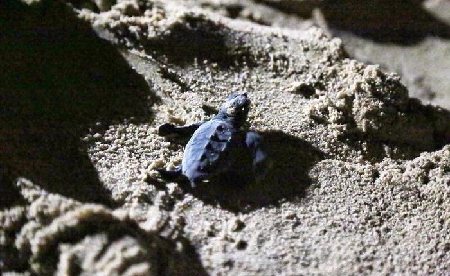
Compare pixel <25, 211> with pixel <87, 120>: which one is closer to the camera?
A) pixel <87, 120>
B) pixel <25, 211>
B
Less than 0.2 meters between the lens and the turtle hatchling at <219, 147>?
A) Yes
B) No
B
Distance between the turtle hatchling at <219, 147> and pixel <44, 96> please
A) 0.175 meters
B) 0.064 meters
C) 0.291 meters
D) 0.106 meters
D
